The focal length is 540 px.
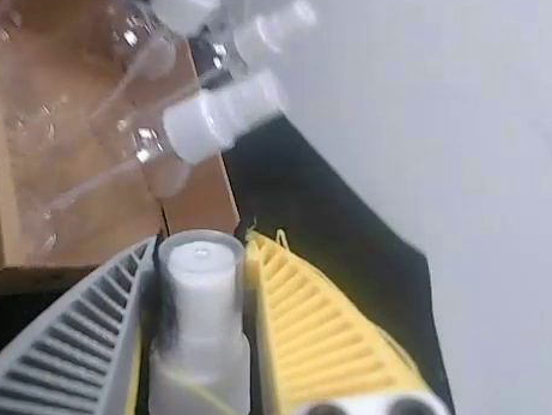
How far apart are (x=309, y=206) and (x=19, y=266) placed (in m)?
0.395

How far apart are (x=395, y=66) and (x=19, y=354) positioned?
66.0cm

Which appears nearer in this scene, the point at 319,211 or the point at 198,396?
the point at 198,396

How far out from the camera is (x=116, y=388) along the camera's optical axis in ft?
0.295

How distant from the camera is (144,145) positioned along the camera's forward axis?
223mm

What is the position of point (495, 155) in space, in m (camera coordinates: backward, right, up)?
(-0.667, 0.260, 0.063)

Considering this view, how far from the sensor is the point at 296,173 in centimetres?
57.7

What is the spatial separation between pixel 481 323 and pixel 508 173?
0.190m

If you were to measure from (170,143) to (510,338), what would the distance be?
2.037 ft

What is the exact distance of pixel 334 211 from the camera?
626 millimetres

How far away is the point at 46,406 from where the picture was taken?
80 millimetres

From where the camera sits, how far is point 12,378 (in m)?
0.082

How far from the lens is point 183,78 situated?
332 millimetres

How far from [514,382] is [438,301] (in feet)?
0.413

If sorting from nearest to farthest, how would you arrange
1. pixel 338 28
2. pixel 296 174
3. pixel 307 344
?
pixel 307 344 < pixel 296 174 < pixel 338 28

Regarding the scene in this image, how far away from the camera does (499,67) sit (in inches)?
25.43

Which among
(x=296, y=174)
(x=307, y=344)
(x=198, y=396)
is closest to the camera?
(x=307, y=344)

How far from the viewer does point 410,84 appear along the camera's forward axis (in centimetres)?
68.4

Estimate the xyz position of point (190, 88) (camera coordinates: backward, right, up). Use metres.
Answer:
(-0.326, -0.052, 0.073)

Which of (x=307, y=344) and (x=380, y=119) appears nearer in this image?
(x=307, y=344)

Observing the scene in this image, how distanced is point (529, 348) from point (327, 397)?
2.264ft

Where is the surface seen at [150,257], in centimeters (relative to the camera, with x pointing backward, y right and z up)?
(-12.2, -2.8, -1.1)
